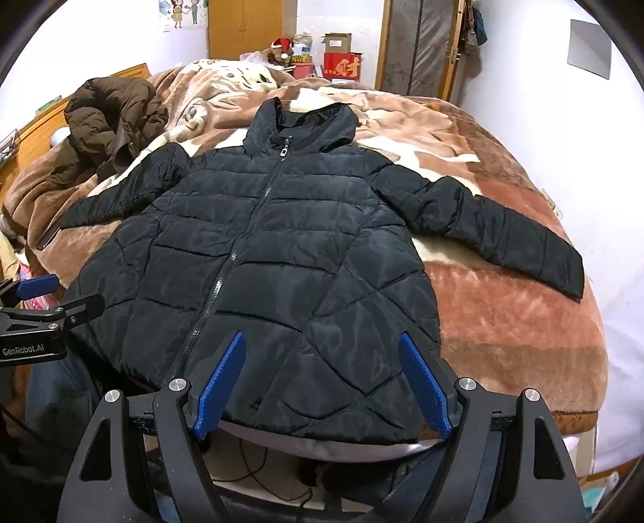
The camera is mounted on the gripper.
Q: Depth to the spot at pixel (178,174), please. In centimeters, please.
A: 43.0 cm
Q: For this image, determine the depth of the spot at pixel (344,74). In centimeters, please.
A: 207.3 cm
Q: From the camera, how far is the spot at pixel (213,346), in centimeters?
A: 22.5 cm
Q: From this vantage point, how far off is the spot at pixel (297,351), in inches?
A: 8.9 in
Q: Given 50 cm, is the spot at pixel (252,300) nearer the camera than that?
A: yes
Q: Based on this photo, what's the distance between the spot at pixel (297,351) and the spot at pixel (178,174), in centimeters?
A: 44.1 cm
